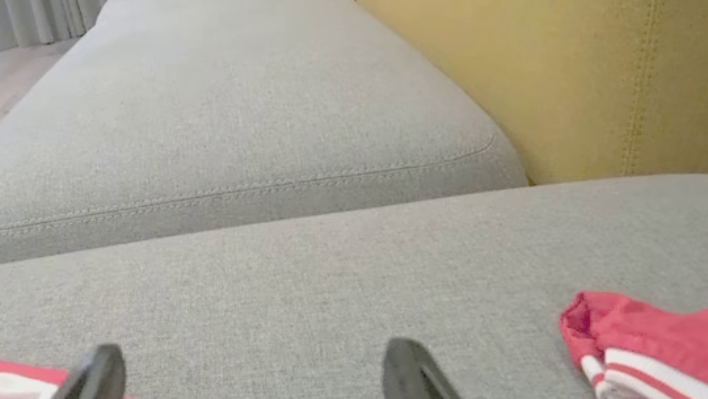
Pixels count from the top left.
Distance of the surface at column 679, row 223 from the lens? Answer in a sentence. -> The surface at column 679, row 223 appears at a camera distance of 35.3 centimetres.
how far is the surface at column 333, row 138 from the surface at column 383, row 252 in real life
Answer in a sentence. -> The 3D distance between the surface at column 383, row 252 and the surface at column 333, row 138 comes to 24.9 centimetres.
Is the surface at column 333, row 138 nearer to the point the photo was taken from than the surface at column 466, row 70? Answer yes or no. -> Yes.
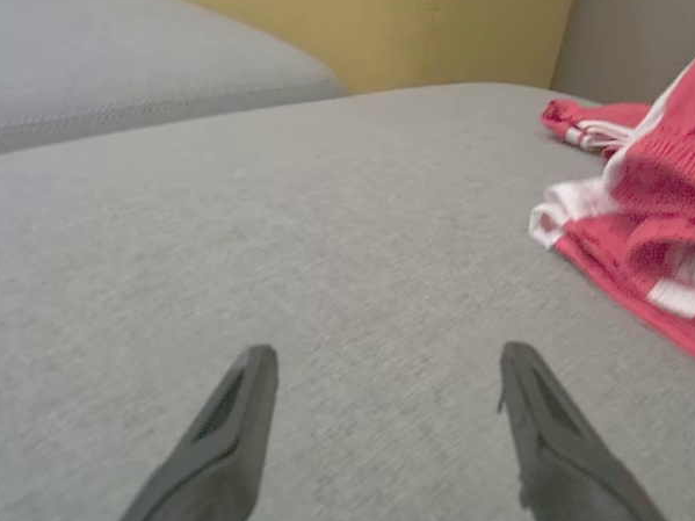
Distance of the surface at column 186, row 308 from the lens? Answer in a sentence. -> The surface at column 186, row 308 appears at a camera distance of 18.7 centimetres.
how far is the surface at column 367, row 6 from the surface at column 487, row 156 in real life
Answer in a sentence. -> The 3D distance between the surface at column 487, row 156 and the surface at column 367, row 6 comes to 42.2 centimetres.
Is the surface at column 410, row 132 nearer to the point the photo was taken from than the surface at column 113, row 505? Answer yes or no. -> No.
